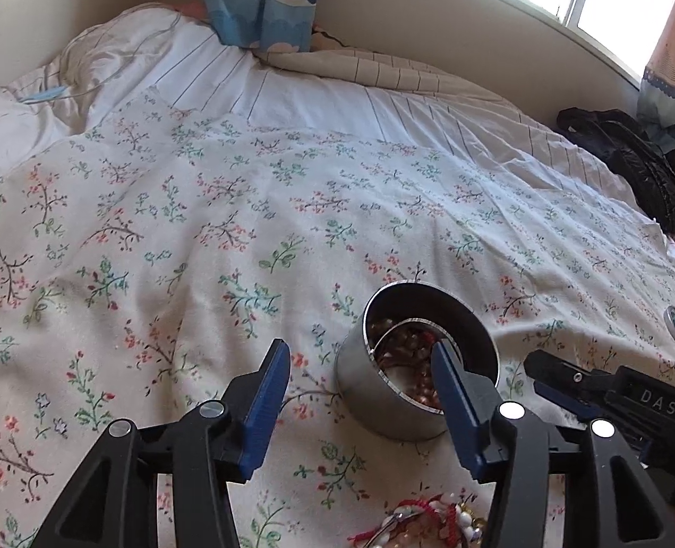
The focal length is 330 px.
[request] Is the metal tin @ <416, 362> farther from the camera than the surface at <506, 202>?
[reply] no
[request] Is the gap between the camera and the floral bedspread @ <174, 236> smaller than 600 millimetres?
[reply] yes
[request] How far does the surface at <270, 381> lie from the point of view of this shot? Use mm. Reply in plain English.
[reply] The surface at <270, 381> lies at roughly 97 millimetres from the camera.
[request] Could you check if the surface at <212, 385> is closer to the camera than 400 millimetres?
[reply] yes
